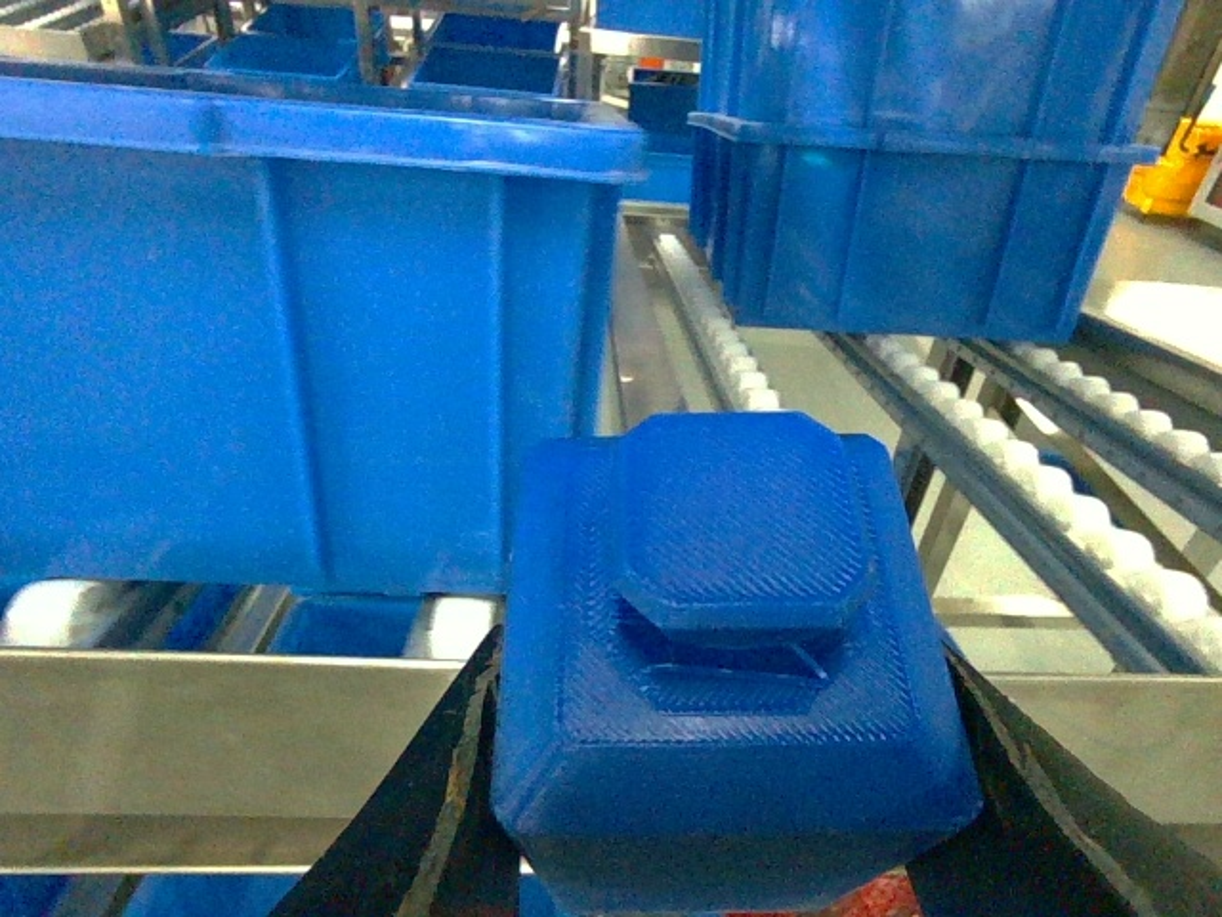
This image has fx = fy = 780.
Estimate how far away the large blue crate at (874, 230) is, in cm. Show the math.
Physical size ≈ 33.7 cm
Opposite edges: (709, 218), (1099, 247)
Size in the image = sqrt((1099 - 709)^2 + (247 - 218)^2) = 391 px
Distance = focal length * physical size / size in the image = 780 * 33.7 / 391 = 67.2 cm
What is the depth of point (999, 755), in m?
0.073
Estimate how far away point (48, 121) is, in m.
0.199
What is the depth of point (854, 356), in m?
0.721
